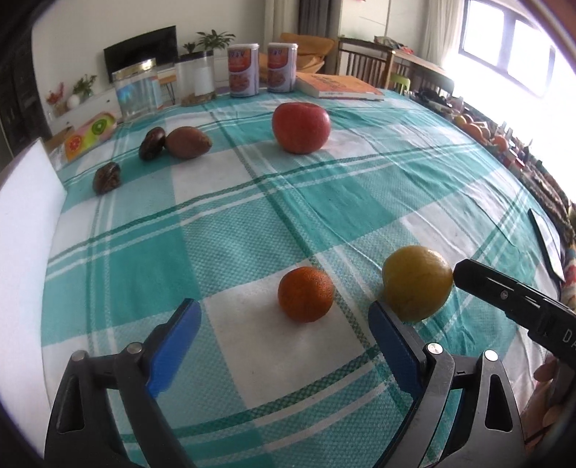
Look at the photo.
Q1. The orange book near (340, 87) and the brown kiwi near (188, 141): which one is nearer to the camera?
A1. That would be the brown kiwi.

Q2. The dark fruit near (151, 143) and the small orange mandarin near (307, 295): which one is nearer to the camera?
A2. That would be the small orange mandarin.

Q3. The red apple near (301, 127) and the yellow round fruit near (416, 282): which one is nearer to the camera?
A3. That would be the yellow round fruit.

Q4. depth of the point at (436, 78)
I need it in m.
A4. Approximately 1.942 meters.

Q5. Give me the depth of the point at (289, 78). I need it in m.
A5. The camera is 0.406 meters from the point at (289, 78).

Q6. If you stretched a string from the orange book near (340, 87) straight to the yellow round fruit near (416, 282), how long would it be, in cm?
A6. Best guess: 48.9 centimeters.

